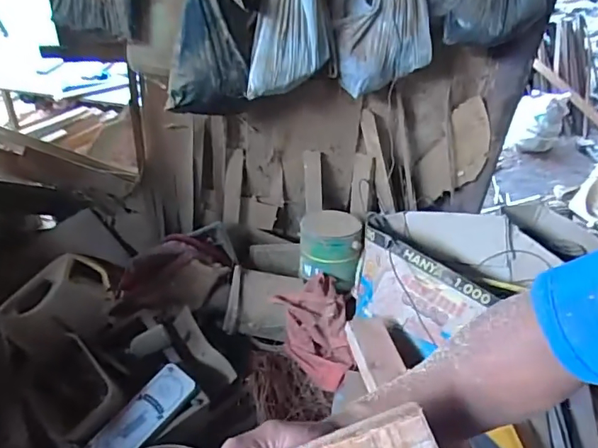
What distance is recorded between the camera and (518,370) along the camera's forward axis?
1.251ft

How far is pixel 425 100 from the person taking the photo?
1501 millimetres

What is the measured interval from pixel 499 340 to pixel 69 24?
112.1 centimetres

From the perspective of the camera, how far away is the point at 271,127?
1.449 metres

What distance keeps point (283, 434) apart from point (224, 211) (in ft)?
4.336

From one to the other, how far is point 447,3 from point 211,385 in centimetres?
113.5

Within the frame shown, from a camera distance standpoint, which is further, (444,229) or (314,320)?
(444,229)

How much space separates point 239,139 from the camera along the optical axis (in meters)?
1.489

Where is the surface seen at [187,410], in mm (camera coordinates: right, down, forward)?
(-264, 442, 1157)

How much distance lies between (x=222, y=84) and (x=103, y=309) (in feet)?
2.404

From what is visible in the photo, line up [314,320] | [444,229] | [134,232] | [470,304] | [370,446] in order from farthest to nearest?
[134,232] → [444,229] → [314,320] → [470,304] → [370,446]

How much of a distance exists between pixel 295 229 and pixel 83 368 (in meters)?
0.792

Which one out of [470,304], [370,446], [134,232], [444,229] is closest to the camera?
[370,446]

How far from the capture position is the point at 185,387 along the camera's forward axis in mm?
1154

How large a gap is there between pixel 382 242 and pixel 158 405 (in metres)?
0.686

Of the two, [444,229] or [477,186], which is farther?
[477,186]

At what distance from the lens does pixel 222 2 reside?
114.6 cm

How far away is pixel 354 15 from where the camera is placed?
3.958 feet

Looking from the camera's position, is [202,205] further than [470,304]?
Yes

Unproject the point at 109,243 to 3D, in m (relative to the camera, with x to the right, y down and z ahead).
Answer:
(-0.618, 0.064, 1.594)

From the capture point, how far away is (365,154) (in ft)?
5.150

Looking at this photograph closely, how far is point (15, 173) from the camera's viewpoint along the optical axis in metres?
1.511

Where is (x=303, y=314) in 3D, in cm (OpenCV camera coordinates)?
(1.2, 24.1, 130.5)
